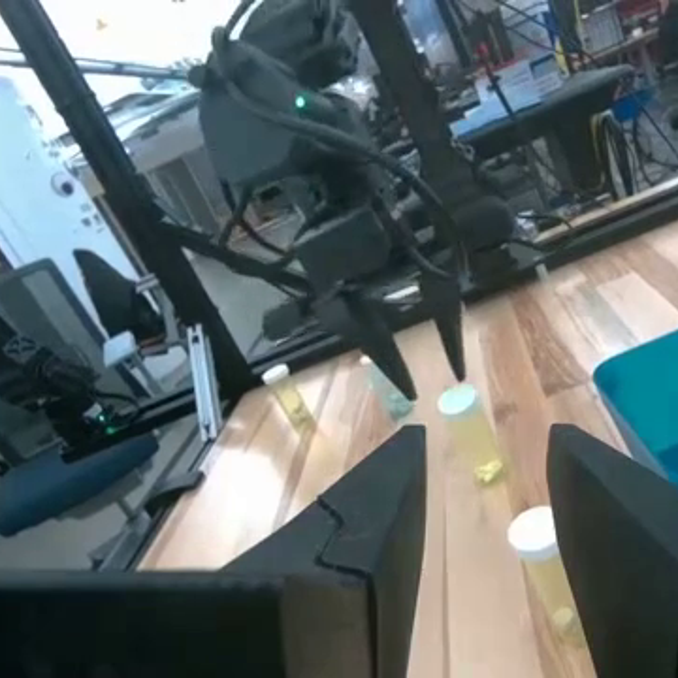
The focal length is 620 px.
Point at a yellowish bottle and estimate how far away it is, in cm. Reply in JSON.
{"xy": [458, 403], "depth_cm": 40.2}
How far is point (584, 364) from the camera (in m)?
0.505
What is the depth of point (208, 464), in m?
0.640
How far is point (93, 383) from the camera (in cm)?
83.6
